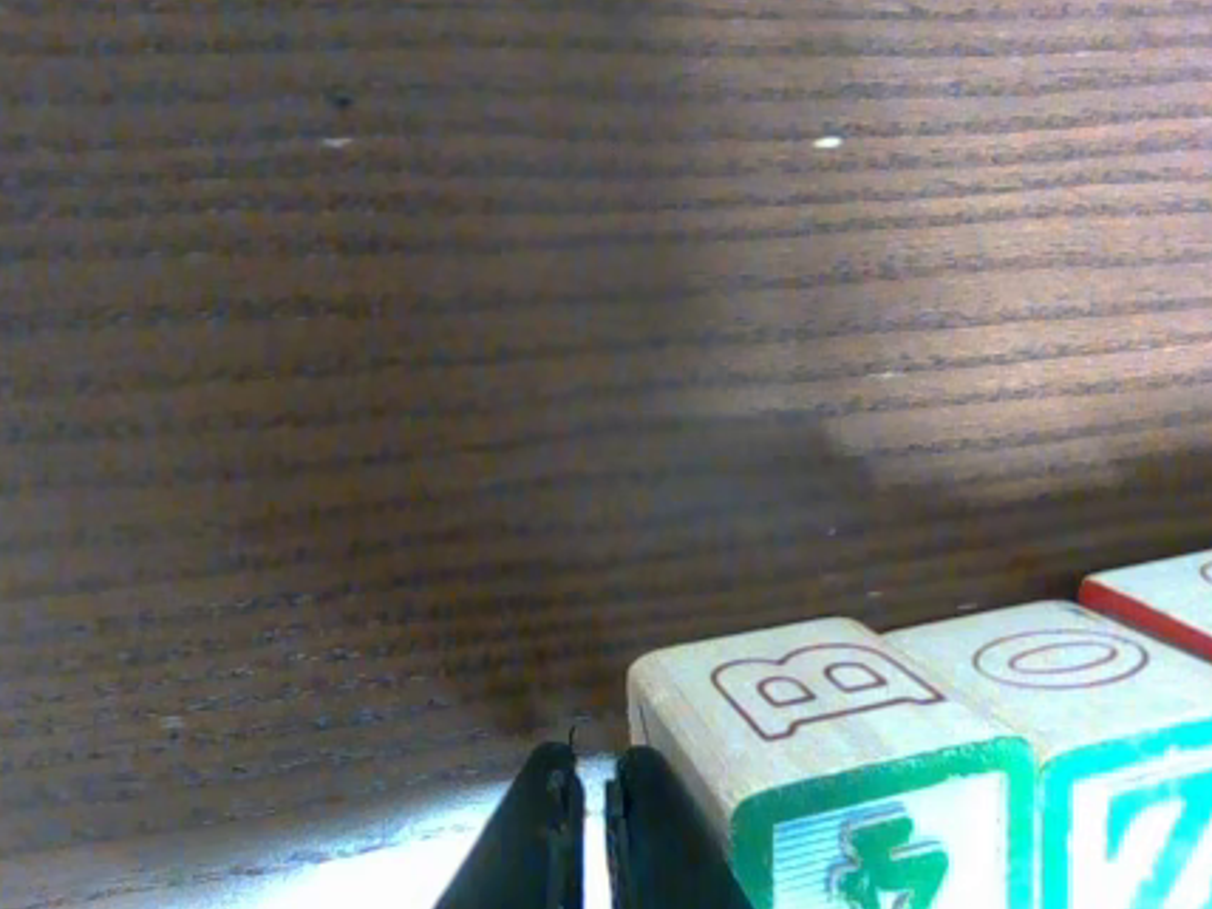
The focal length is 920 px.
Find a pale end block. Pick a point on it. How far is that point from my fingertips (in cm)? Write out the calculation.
Where the fingertips would meet: pixel (588, 794), depth ≈ 9.5 cm
Pale end block: pixel (859, 782), depth ≈ 7.8 cm
Ahead = object depth − fingertip depth = 7.8 − 9.5 = -1.7 cm
Right of the fingertips ≈ 2.3 cm
Down from the fingertips ≈ -0.7 cm
Straight-line distance = √(ahead² + right² + down²) = √((-1.7)² + 2.3² + (-0.7)²) = 2.9 cm
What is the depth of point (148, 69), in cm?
8.0
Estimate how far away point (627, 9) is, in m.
0.090
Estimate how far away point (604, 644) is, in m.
0.102
